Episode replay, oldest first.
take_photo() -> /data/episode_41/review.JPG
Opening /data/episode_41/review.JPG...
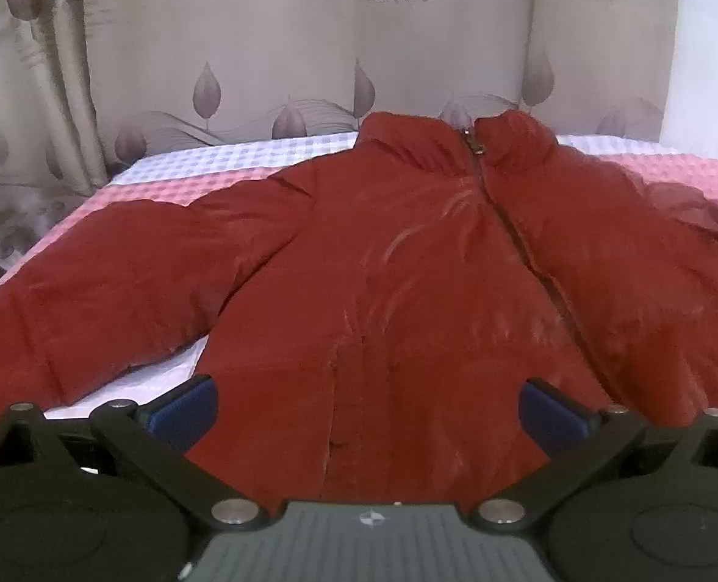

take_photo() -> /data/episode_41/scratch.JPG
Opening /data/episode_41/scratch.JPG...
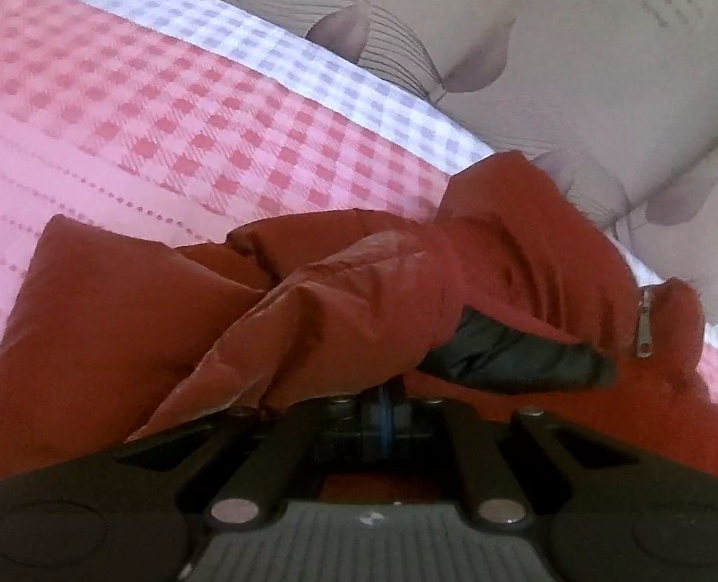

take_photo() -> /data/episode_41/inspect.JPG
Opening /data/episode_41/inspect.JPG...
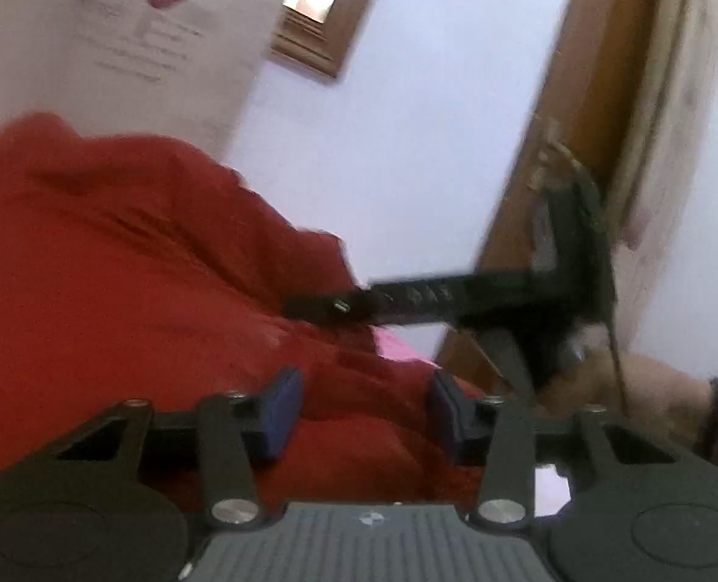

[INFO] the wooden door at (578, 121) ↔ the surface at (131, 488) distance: 122.0 cm.
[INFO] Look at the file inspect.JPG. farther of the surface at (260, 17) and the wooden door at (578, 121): The wooden door at (578, 121).
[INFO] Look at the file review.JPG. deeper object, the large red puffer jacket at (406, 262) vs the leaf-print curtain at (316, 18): The leaf-print curtain.
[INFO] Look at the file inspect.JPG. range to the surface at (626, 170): 112.2 cm.
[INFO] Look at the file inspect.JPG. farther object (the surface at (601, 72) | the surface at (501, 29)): The surface at (601, 72).
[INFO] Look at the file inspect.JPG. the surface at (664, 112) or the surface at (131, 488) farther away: The surface at (664, 112).
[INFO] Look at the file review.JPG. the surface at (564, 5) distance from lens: 48.2 cm.
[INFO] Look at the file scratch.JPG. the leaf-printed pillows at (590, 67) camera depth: 32.5 cm.
